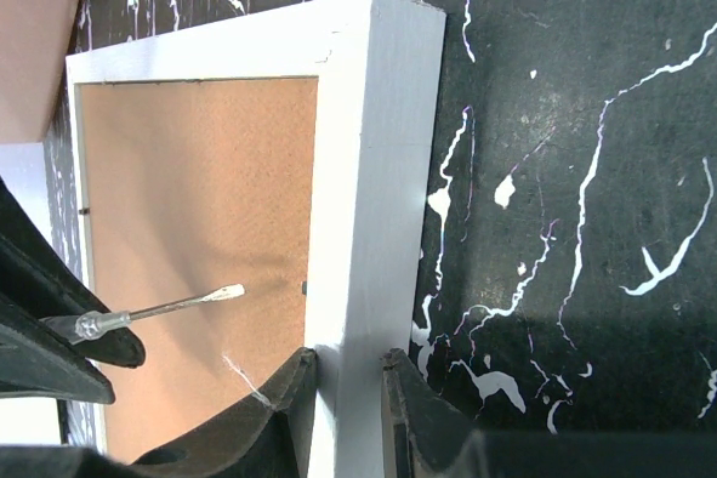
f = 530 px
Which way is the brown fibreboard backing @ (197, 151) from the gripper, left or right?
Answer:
My answer: left.
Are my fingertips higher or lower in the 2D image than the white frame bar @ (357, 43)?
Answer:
The fingertips are lower in the 2D image.
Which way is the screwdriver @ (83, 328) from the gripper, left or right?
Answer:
My answer: left.
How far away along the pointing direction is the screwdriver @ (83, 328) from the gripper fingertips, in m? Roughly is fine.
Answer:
0.03 meters more.
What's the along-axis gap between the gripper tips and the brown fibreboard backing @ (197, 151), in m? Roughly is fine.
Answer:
Approx. 0.11 meters.
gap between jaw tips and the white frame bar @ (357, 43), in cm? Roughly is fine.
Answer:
Roughly 8 centimeters.
